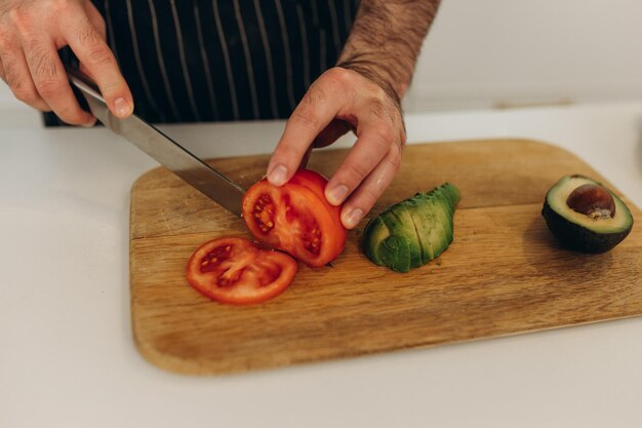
From where the picture was taken, the tomato @ (239,271) is about 65.7 cm away.
From where the picture was taken, the knife is about 69.8 cm away.
From where the picture was taken, the wooden cutting board is about 65.7 cm away.
From where the picture was taken, the avocado slice @ (412,230) is about 67.4 cm away.
Comparing the tomato @ (239,271) and the wooden cutting board, the one that measures more along its longest axis is the wooden cutting board.
